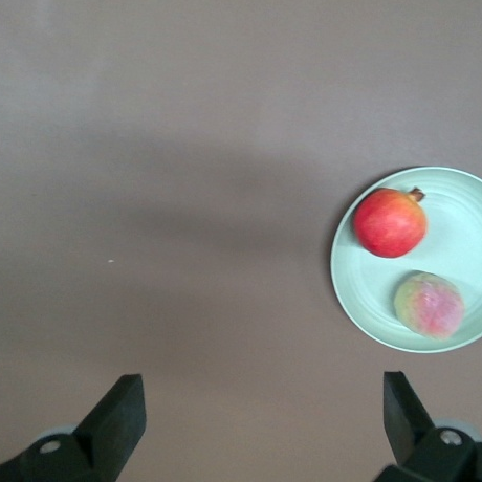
Operator: Of the two upright gridlines in a rule-of-thirds overlay, which one, left or right, is more distant from the green plate at pixel (473,245)?
Robot: left
Operator: Using clock directions with 12 straight ahead, is the fuzzy pink-green fruit at pixel (429,303) nearer 9 o'clock or 3 o'clock for someone behind the camera facing the same way?
Robot: 3 o'clock
